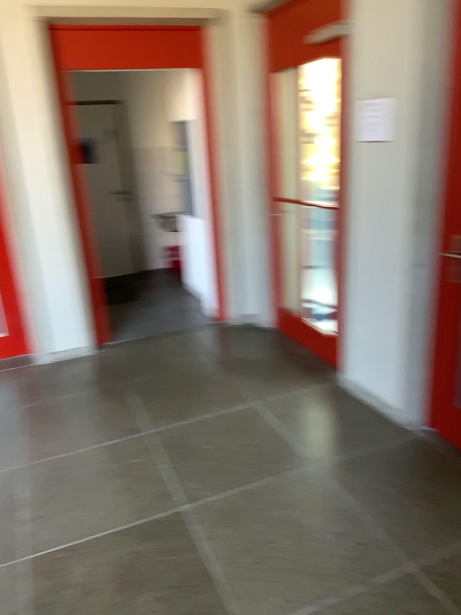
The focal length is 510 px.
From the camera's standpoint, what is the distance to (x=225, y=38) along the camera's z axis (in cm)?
379

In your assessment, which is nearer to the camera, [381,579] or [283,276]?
[381,579]

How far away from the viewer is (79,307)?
4.09m

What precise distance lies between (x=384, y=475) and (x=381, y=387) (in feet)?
1.86

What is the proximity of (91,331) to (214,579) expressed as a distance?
2595 mm

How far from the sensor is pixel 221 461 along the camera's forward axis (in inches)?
101

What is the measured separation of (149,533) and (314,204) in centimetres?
207

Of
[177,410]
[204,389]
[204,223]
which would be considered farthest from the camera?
[204,223]

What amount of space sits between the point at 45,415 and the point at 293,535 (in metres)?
1.75

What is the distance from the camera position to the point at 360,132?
2572 mm

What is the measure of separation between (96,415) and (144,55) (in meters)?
2.61

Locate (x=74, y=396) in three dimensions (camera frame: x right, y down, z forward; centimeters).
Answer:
(-101, 63, 333)

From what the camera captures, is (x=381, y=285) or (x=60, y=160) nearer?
(x=381, y=285)

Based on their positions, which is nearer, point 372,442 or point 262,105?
point 372,442

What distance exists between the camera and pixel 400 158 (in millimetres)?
2402

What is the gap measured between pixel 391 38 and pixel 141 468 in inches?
93.0

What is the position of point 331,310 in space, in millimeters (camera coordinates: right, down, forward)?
(628, 56, 3139)

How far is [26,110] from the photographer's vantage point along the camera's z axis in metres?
3.51

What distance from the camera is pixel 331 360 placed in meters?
3.24

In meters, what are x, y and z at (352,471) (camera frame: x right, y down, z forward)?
(0.59, 0.81, 2.43)

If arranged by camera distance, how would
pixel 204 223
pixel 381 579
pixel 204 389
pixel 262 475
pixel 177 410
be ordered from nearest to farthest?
pixel 381 579, pixel 262 475, pixel 177 410, pixel 204 389, pixel 204 223

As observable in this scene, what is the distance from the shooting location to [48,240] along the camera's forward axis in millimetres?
3777

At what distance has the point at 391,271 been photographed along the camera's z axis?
258 centimetres
